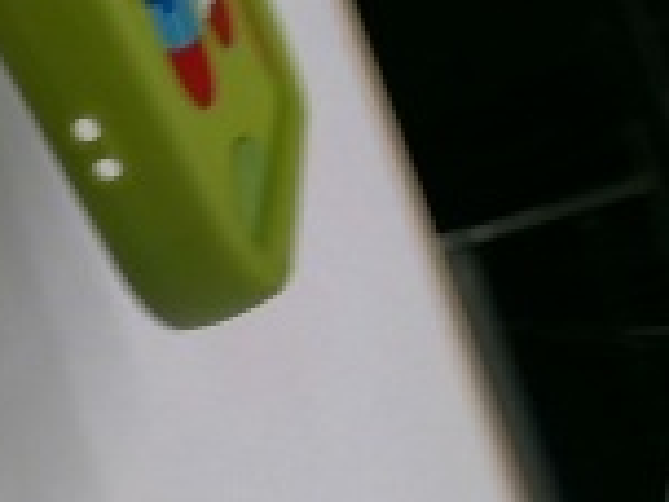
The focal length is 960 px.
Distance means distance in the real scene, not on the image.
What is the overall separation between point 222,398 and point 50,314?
0.221 ft

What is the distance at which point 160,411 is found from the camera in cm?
21.5

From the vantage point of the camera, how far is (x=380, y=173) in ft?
1.402

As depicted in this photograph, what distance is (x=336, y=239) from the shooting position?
355 mm

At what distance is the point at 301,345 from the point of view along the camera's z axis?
0.977 ft

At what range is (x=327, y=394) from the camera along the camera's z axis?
305 mm

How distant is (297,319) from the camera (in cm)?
30.1

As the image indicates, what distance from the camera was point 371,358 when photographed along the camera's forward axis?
349 millimetres

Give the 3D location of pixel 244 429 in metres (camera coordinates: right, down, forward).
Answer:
(-0.024, 0.046, 0.249)

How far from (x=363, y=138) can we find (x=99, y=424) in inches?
9.90

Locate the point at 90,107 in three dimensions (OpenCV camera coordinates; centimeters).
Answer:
(-2.5, -1.5, 9.6)

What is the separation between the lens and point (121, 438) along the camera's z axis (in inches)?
7.78

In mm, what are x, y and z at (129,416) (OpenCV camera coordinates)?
(-44, 36, 204)

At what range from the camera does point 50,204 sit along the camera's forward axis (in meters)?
0.199
